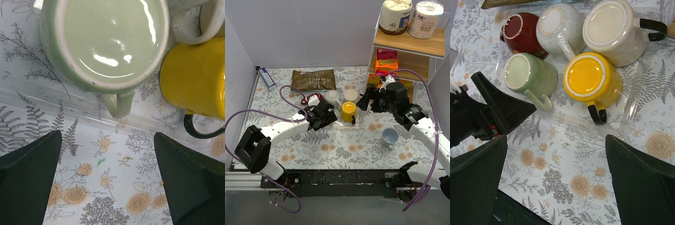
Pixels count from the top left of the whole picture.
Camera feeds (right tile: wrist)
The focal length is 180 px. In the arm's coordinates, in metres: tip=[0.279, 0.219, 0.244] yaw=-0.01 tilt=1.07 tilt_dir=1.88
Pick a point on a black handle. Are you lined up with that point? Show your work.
Black handle: at (594, 114)
Going straight down, the gripper lands at: (619, 136)
Error right in the picture ≈ -0.024 m
Error up in the picture ≈ 0.037 m
Picture right, in the arm's axes = (cos(yaw), sin(yaw)) = (cos(-0.01), sin(-0.01)) = (1.000, -0.010)
Picture up, in the arm's axes = (-sin(yaw), cos(yaw)) = (0.010, 1.000)
Move = error right * picture right + error up * picture up = -0.024 * (1.000, -0.010) + 0.037 * (0.010, 1.000) = (-0.024, 0.037) m
New position = tip + move = (0.279, 0.219) + (-0.024, 0.037) = (0.255, 0.256) m
Length of the move = sqrt((-0.024)^2 + 0.037^2) = 0.044 m
Lined up (within 0.02 m)? 0.044 >= 0.02, so no
